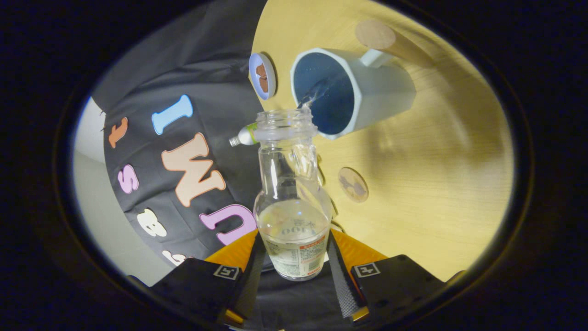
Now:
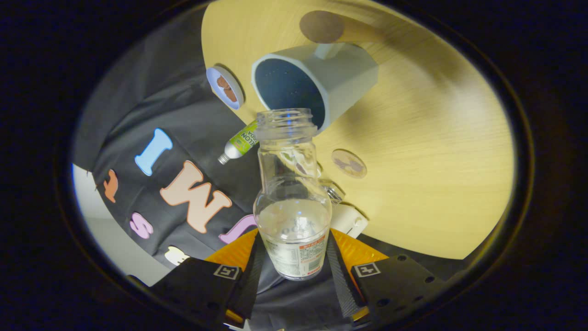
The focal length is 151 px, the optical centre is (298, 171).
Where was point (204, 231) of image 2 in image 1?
[187, 204]
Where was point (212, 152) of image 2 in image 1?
[226, 133]
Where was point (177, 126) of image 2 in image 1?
[203, 98]
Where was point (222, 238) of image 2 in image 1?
[202, 218]
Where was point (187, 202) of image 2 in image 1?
[183, 172]
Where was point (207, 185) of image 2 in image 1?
[209, 162]
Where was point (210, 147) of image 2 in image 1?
[225, 127]
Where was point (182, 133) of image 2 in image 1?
[205, 106]
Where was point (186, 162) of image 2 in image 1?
[198, 133]
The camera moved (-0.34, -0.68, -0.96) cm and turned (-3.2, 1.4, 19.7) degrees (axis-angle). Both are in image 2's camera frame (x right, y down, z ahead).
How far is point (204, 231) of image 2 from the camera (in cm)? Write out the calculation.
Same point in image 1: (187, 204)
Lens distortion: too large to triangulate
Depth ≈ 65.0 cm
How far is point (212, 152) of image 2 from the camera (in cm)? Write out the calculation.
Same point in image 1: (226, 133)
Lens distortion: too large to triangulate
Depth ≈ 66.0 cm
